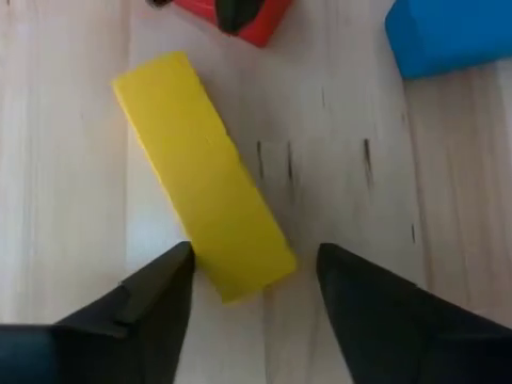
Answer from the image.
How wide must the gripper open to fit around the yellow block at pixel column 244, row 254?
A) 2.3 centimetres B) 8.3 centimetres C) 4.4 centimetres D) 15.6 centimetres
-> A)
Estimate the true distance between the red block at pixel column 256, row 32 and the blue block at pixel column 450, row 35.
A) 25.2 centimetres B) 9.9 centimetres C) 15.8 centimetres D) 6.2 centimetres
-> D)
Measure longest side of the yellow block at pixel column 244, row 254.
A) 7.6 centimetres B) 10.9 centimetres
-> A)
